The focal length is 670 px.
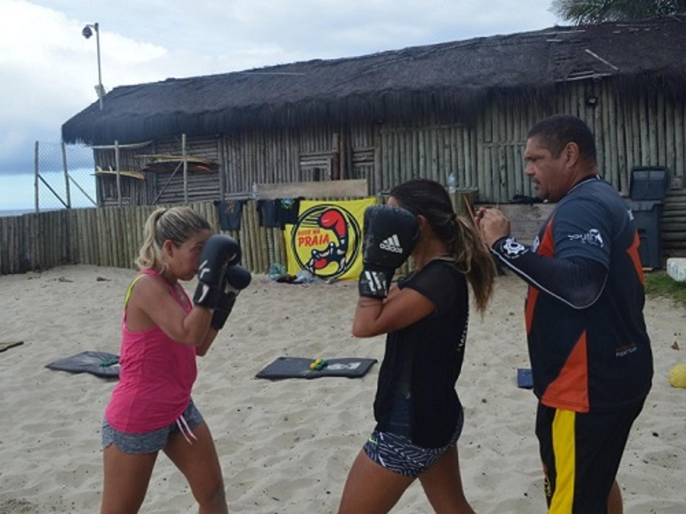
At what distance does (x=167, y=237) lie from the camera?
2566mm

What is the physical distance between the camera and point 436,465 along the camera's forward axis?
94.1 inches

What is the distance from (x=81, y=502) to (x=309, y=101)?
458 inches

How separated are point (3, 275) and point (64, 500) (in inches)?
380

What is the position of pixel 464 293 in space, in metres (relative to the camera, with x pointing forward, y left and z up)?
(2.33, -0.43, -0.13)

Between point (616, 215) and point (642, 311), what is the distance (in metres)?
0.35

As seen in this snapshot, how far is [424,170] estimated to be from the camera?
13.9 meters

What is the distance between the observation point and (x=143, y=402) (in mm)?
2525

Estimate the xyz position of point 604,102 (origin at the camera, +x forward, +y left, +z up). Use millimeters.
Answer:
(12414, -4871, 2878)

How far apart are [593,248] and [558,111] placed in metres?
11.7

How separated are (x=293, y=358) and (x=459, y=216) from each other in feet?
13.6

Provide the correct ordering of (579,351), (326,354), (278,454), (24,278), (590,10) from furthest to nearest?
(590,10), (24,278), (326,354), (278,454), (579,351)

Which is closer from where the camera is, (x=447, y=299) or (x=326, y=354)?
(x=447, y=299)

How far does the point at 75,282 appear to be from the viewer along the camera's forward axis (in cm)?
1134

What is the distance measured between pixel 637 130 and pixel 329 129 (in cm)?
628

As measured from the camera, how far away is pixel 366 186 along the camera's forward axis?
516 inches

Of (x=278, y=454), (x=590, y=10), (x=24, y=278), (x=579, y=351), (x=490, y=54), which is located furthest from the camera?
(x=590, y=10)

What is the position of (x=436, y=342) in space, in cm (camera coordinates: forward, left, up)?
(222, -31, -28)

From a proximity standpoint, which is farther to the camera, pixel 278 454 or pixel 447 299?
pixel 278 454

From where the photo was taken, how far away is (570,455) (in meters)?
2.11

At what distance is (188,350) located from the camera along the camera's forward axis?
2.70 meters

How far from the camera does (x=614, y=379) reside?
2.08m

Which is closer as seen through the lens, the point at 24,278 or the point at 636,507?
the point at 636,507
